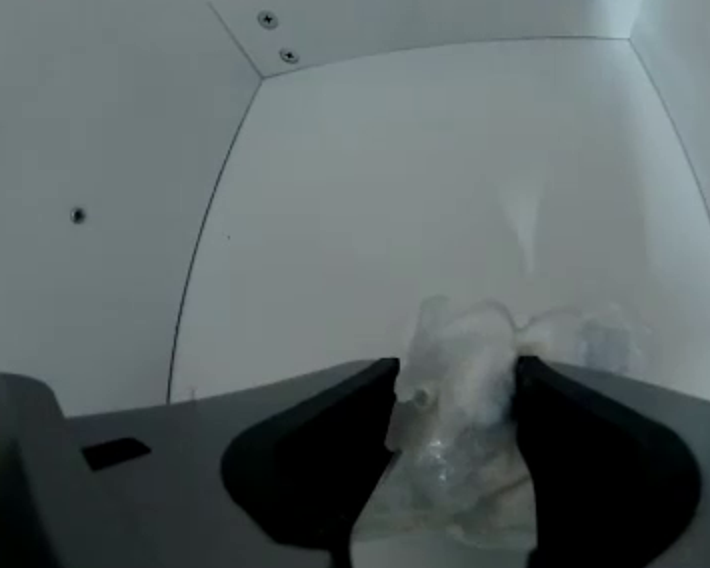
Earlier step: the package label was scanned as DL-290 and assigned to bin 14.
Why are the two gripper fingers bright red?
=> They aren't red; the gripper fingers are black.
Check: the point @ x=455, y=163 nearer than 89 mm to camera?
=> No.
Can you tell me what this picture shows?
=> Two black gripper fingers are positioned around some clear, crumpled plastic in front of plain pale panels with a few screws in them.
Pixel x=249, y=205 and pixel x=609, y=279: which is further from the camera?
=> Pixel x=249, y=205.
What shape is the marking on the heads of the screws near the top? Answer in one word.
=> Cross
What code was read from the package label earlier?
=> The label was scanned as DL-290.
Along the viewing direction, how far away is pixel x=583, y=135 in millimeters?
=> Approximately 112 mm.
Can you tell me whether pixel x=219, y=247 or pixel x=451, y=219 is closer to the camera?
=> Pixel x=451, y=219.
